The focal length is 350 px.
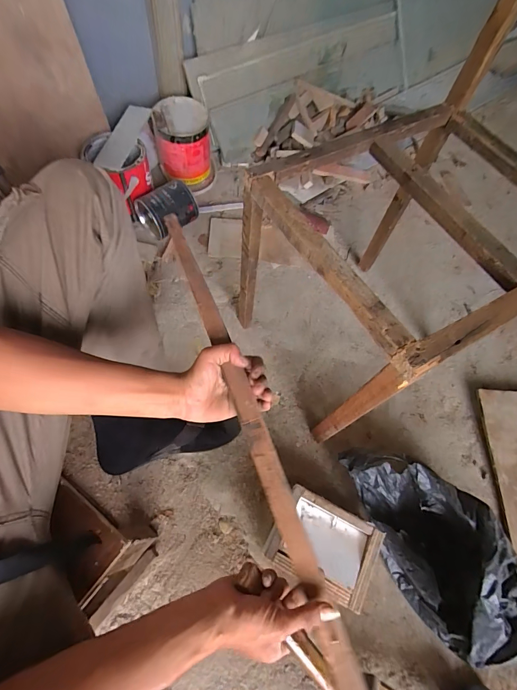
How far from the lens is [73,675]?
11.18 inches

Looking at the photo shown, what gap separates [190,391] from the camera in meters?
0.411

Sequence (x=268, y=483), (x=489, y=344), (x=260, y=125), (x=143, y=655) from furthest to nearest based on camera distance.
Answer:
(x=260, y=125), (x=489, y=344), (x=268, y=483), (x=143, y=655)

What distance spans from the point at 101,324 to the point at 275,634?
0.434 m

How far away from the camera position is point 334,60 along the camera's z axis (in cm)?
118.2

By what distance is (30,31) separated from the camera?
0.712 m

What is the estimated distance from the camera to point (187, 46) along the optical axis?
102.3 cm

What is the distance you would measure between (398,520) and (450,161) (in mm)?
1149

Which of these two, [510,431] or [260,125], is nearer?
[510,431]

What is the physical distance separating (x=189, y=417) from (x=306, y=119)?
1.128 meters

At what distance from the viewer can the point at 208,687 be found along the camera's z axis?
55.6cm

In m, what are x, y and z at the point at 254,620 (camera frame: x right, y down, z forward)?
(-0.004, 0.274, 0.338)

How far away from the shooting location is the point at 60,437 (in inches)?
17.63

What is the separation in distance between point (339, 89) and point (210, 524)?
137.8 cm

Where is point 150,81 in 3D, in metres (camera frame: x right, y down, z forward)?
(-0.365, -0.881, 1.178)

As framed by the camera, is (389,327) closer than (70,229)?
Yes

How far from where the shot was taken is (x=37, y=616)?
34.3cm

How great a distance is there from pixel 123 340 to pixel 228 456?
0.314 metres

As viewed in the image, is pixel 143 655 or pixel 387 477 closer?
pixel 143 655

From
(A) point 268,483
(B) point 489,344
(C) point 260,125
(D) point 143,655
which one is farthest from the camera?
(C) point 260,125

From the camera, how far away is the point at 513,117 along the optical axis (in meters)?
1.394

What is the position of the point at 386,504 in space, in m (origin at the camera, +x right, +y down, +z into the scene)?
(0.238, 0.300, 0.644)

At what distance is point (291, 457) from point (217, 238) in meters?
0.605
